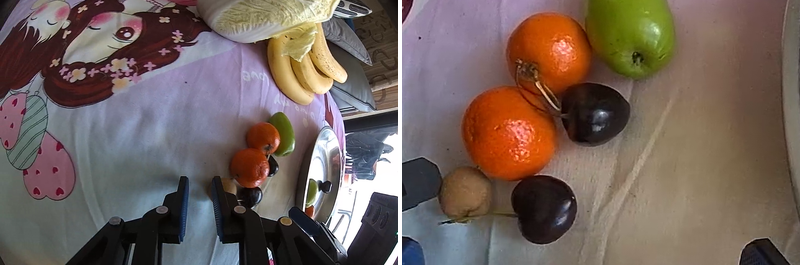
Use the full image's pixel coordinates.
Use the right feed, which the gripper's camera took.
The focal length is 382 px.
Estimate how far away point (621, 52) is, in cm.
14.6
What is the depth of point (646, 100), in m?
0.160
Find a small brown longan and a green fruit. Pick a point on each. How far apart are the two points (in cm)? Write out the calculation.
Small brown longan: pixel (463, 192), depth: about 15.6 cm
Green fruit: pixel (627, 20), depth: about 14.2 cm
Difference in the image plane: about 9.7 cm
Depth difference = 15.6 - 14.2 = 1.4 cm
Straight-line distance = sqrt(difference in the image plane^2 + depth difference^2) = sqrt(9.7^2 + 1.4^2) = 9.8 cm
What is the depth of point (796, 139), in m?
0.106
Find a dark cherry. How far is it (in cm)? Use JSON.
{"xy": [545, 208], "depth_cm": 14.6}
